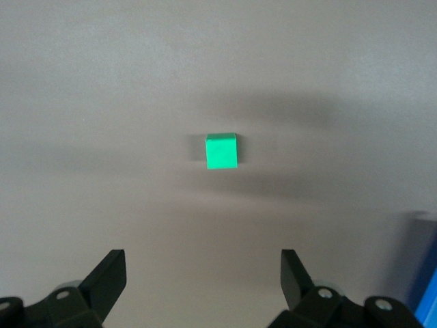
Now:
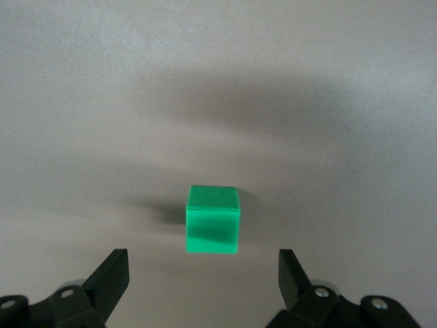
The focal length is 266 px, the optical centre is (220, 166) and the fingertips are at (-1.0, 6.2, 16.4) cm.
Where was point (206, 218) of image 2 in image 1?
[217, 145]
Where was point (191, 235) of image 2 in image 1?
[209, 157]
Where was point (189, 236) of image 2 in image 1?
[208, 157]
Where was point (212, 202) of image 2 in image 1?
[221, 138]
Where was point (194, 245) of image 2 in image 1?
[214, 164]
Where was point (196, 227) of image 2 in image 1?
[212, 151]
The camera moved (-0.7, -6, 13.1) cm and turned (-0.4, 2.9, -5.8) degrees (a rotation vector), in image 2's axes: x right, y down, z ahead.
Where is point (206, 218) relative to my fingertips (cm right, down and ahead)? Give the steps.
Same point in image 1: (217, 145)
Lens distortion: small
With the camera's turn undone = (217, 145) rotated by (0.4, -2.9, 5.8) degrees = (206, 142)
Parallax in y = 142 − 218 = -76 px
Pixels from centre = 142 − 166 = -24 px
Depth = (focal length × move down − pixels from centre × move ahead) / parallax = (266 × (-6) − (-24) × 13.1) / (-76) = (-1596 − (-314.4)) / (-76) = -1281.6 / (-76) = 16.9 cm
Right of the camera = (x − centre x) × depth / focal length = (206 − 220) × 16.9 / 266 = -0.9 cm
Down from the camera = (y − centre y) × depth / focal length = (218 − 166) × 16.9 / 266 = 3.3 cm
From the fingertips = (right, down, depth) − fingertips = (-0.9, 3.3, 16.9) − (-1.0, 6.2, 16.4) = (0.1, -2.9, 0.5) cm
Between the fingers? no
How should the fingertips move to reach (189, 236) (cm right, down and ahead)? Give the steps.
Same point in image 1: (208, 157)
Lens distortion: small
With the camera's turn undone = (208, 157) rotated by (0.4, -2.9, 5.8) degrees = (196, 153)
Parallax in y = 153 − 236 = -83 px
Pixels from centre = 153 − 166 = -13 px
Depth = (focal length × move down − pixels from centre × move ahead) / parallax = (266 × (-6) − (-13) × 13.1) / (-83) = (-1596 − (-170.3)) / (-83) = -1425.7 / (-83) = 17.2 cm
Right of the camera = (x − centre x) × depth / focal length = (189 − 220) × 17.2 / 266 = -2.0 cm
Down from the camera = (y − centre y) × depth / focal length = (236 − 166) × 17.2 / 266 = 4.5 cm
From the fingertips = (right, down, depth) − fingertips = (-2.0, 4.5, 17.2) − (-1.0, 6.2, 16.4) = (-1.0, -1.7, 0.8) cm
Between the fingers? maybe
